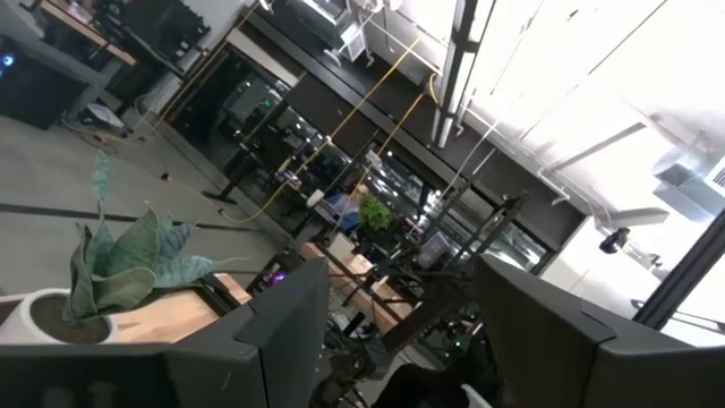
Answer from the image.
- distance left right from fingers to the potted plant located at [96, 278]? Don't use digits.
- Twenty-eight centimetres left.
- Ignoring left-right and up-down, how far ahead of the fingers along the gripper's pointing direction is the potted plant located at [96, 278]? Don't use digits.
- Twenty-two centimetres.
